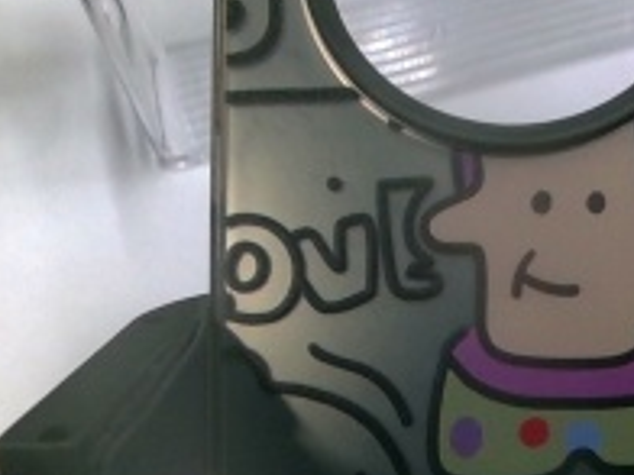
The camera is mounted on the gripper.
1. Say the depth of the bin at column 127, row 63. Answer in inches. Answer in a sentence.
The bin at column 127, row 63 sits 10.0 in from the camera.
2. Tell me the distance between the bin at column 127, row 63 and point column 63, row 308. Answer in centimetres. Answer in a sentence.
A straight line from the bin at column 127, row 63 to point column 63, row 308 would be 8.4 cm long.
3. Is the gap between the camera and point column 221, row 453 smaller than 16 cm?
Yes.
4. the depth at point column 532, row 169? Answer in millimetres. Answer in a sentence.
From where the picture was taken, point column 532, row 169 is about 77 mm away.
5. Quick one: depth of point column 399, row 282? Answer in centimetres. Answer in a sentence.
Point column 399, row 282 has a depth from the camera of 7.8 cm.
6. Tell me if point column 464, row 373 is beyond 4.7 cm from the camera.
Yes.
